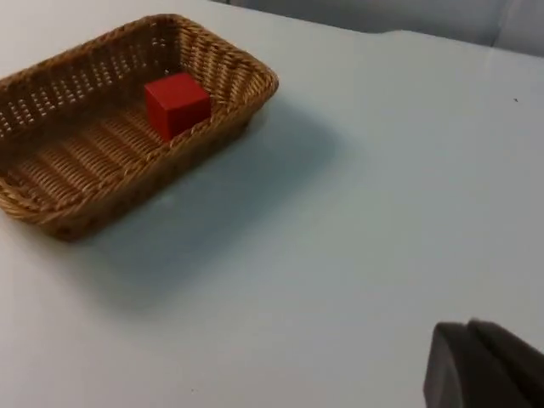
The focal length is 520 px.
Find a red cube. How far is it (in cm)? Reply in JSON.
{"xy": [176, 104], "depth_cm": 50.9}
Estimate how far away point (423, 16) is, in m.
0.760
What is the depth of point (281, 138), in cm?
57.1
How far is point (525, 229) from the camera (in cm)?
49.9
